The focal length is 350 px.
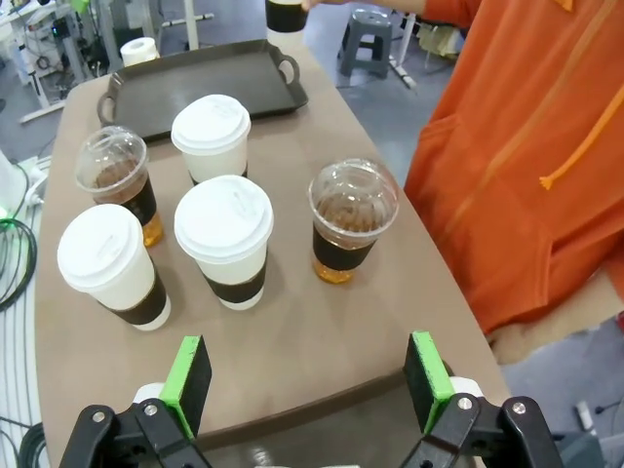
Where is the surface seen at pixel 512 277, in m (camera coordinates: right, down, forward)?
(0.277, 0.047, 0.436)

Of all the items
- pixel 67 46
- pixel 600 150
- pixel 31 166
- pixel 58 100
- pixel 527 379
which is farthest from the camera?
pixel 58 100

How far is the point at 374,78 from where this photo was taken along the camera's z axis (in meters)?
2.275

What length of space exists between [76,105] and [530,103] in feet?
2.772

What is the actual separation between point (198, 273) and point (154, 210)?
0.332 ft

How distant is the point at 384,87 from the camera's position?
7.332 ft

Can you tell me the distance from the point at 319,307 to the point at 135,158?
0.920 feet

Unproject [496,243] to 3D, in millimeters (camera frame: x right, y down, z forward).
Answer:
(254, -1, 444)

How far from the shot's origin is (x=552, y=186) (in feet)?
1.125

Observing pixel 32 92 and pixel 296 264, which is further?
pixel 32 92

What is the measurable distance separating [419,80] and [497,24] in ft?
7.460

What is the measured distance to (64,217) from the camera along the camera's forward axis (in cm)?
47.2

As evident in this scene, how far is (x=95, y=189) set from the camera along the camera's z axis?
32.2cm

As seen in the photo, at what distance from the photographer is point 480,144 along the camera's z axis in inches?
16.93

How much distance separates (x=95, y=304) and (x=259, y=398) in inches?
9.97

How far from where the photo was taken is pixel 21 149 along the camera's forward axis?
5.557 feet

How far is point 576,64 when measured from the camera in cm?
25.8

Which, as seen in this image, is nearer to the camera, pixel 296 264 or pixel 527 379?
pixel 296 264

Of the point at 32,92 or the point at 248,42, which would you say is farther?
the point at 32,92

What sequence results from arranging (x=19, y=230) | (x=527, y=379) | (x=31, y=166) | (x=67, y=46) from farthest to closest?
(x=67, y=46) → (x=527, y=379) → (x=31, y=166) → (x=19, y=230)

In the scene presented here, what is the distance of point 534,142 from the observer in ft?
1.130

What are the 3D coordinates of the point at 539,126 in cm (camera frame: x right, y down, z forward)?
(26.0, -13.5, 33.1)

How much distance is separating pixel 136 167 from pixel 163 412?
0.324 m
